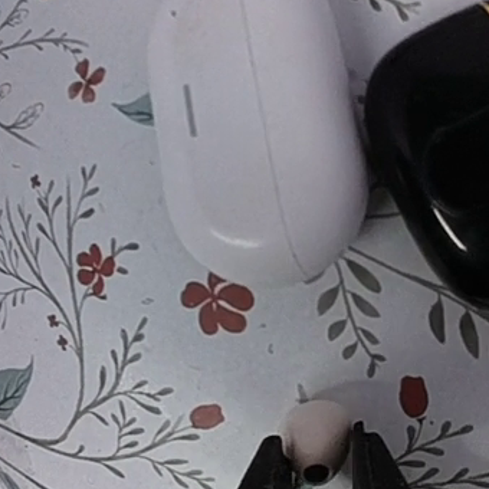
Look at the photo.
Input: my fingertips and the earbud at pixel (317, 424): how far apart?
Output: 0.7 centimetres
